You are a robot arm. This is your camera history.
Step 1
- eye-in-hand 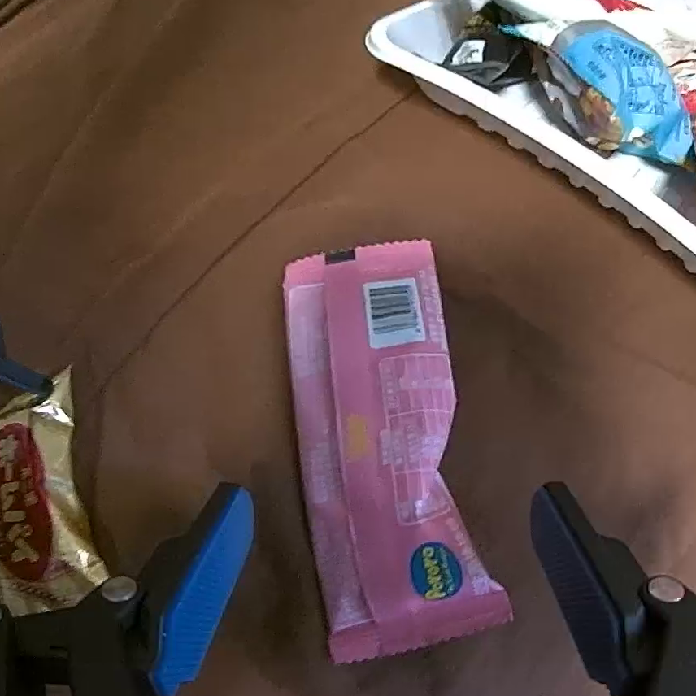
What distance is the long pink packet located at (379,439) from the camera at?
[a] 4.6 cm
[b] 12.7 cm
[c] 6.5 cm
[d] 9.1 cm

b

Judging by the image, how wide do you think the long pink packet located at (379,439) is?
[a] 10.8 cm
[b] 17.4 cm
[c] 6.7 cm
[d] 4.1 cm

d

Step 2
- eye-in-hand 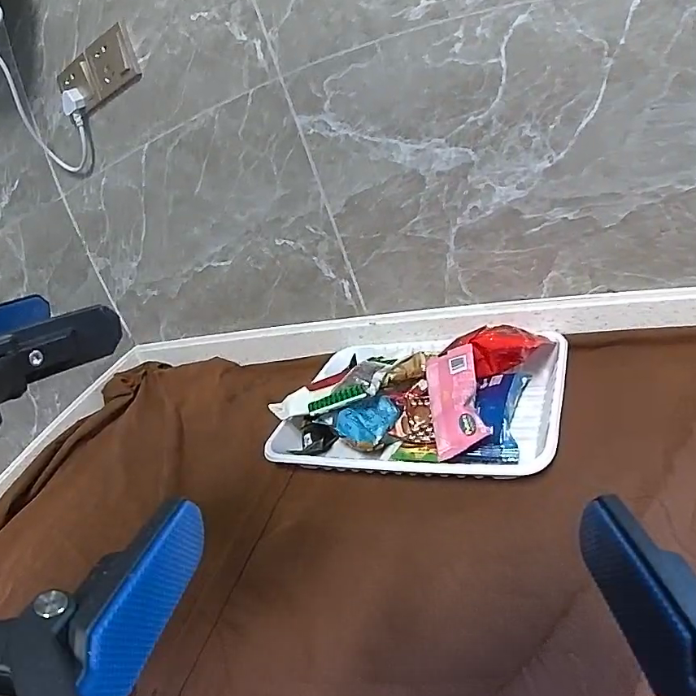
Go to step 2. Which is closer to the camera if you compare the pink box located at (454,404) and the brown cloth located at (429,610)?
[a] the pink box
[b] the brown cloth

b

